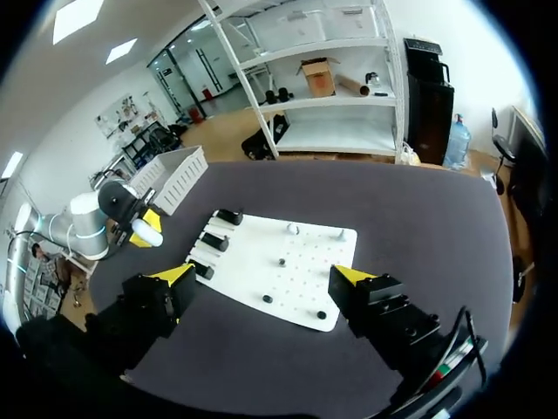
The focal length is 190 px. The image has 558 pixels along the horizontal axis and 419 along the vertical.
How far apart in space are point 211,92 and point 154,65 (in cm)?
198.8

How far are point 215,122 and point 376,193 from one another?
12.411ft

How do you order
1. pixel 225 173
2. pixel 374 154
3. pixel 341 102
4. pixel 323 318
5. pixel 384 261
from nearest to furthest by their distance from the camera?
pixel 323 318 < pixel 384 261 < pixel 225 173 < pixel 341 102 < pixel 374 154

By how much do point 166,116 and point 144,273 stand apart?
4974 mm

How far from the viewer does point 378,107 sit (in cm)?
132.9

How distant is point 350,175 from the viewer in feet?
1.16

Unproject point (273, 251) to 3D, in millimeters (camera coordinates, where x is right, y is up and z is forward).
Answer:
(8, -78, 294)

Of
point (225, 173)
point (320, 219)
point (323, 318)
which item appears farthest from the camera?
point (225, 173)

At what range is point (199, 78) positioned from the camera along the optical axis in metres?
3.29

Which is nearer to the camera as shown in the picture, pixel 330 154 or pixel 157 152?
pixel 330 154

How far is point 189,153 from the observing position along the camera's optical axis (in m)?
0.59

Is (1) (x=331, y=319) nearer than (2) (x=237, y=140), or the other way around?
(1) (x=331, y=319)

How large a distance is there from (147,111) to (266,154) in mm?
3973

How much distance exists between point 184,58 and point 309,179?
4613 mm

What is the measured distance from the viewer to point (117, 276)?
0.39 m

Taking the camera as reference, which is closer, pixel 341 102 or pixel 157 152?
pixel 341 102

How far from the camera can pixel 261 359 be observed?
0.615ft

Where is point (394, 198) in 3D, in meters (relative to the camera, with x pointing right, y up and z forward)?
(0.230, 0.009, 0.280)

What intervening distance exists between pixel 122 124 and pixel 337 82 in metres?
4.61

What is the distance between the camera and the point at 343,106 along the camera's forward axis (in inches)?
59.60

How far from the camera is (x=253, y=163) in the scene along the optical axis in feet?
1.65

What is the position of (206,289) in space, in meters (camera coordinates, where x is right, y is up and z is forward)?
(-0.111, -0.153, 0.291)

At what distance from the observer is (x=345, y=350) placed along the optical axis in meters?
0.16
